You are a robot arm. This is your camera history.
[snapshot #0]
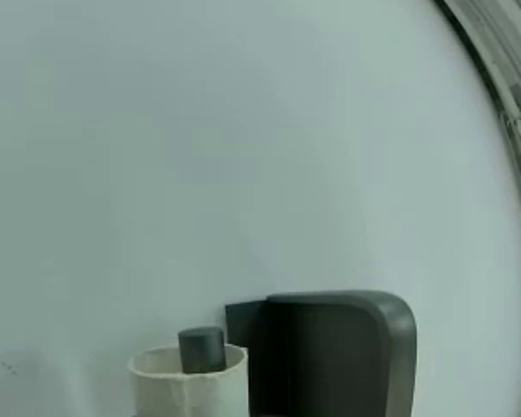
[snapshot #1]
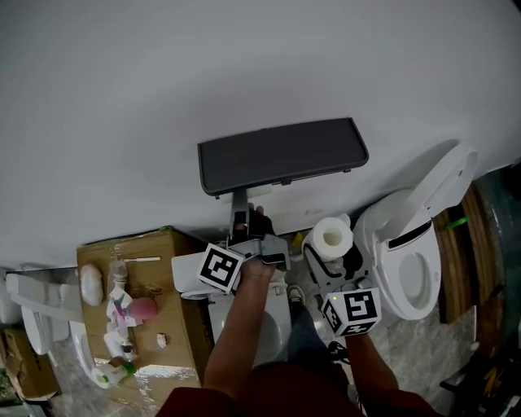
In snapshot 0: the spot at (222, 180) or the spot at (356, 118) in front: the spot at (222, 180)
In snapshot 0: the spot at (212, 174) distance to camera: 20.6 cm
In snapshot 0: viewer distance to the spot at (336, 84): 33.0 cm
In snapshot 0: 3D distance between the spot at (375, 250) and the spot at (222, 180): 18.4 cm
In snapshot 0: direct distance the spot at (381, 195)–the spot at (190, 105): 23.0 cm
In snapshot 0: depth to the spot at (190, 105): 21.4 cm
